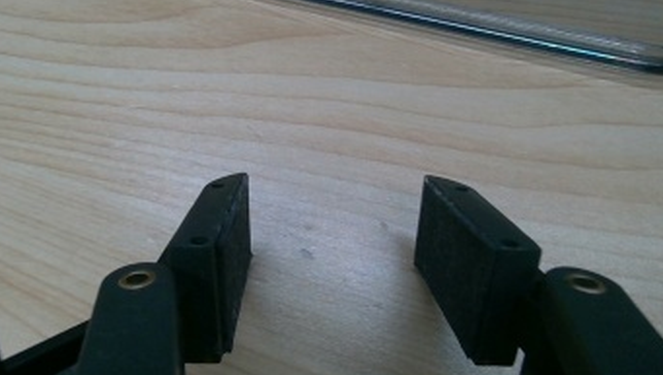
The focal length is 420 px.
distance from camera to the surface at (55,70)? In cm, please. Somewhere near 13.9 centimetres.
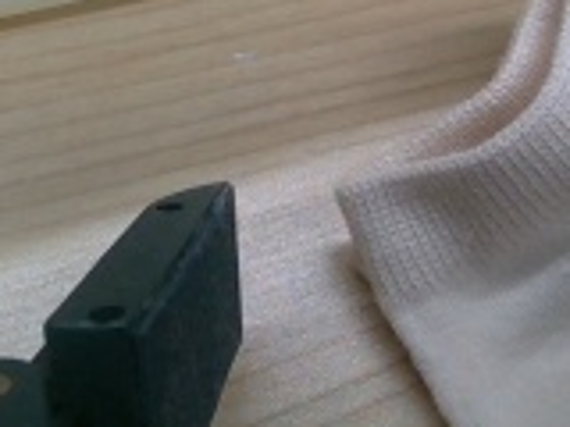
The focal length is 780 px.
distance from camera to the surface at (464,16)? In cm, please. Somewhere near 14.8 centimetres.
